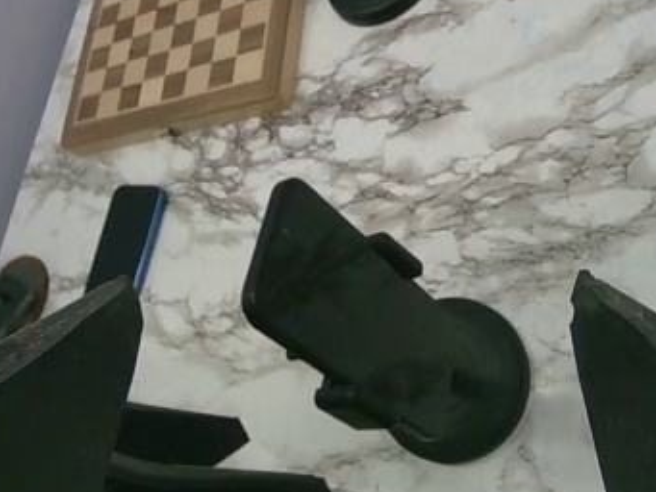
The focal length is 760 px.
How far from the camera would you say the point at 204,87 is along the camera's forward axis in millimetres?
726

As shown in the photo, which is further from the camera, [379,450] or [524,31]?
[524,31]

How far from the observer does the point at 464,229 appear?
1.824ft

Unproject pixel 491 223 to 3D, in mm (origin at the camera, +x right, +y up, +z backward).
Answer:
(120, 16, -546)

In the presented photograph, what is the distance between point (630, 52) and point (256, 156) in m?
0.34

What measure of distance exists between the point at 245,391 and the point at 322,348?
314 mm

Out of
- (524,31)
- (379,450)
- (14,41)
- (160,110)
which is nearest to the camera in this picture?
(379,450)

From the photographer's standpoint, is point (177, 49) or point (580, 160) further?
point (177, 49)

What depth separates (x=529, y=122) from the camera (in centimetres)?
55.3

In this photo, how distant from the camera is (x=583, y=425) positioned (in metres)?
0.47

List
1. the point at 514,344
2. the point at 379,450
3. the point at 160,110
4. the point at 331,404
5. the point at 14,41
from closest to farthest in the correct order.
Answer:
the point at 331,404, the point at 514,344, the point at 379,450, the point at 160,110, the point at 14,41

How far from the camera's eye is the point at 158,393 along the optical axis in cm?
67.0

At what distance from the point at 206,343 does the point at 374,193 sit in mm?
194

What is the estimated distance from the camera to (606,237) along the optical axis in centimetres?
49.5

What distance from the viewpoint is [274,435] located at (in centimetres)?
59.3

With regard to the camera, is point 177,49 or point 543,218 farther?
point 177,49

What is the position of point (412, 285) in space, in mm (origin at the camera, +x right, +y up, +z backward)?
(45, -20, -398)

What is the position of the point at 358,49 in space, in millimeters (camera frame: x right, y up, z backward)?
(28, 177, -669)

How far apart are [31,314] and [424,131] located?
0.45m

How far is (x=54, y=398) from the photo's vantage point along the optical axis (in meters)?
0.12

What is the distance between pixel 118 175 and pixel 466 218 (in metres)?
0.40

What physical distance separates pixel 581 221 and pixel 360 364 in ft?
0.79

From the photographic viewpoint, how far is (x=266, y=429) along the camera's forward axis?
59.8cm
